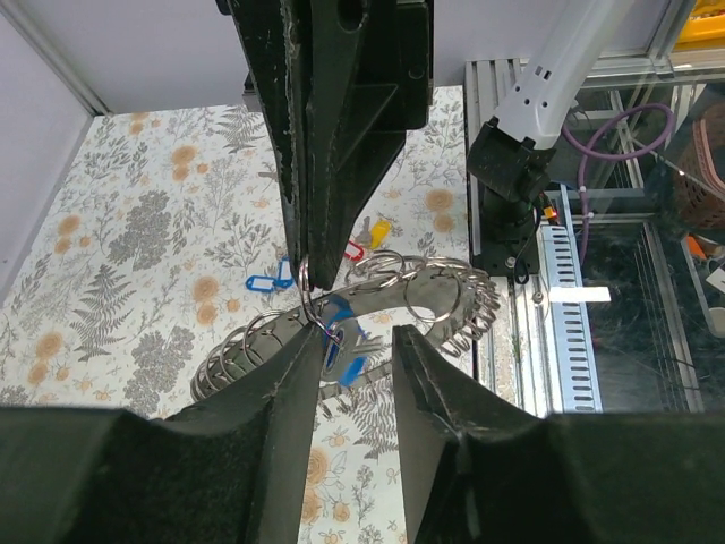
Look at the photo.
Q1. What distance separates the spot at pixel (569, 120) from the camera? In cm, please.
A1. 67.3 cm

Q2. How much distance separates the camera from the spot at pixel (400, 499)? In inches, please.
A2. 18.1 in

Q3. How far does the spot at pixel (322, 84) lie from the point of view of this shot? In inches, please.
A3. 4.9 in

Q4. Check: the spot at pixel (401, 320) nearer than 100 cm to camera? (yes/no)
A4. Yes

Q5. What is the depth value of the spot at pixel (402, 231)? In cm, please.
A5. 61.5 cm

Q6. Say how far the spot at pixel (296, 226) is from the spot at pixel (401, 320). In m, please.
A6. 0.423 m

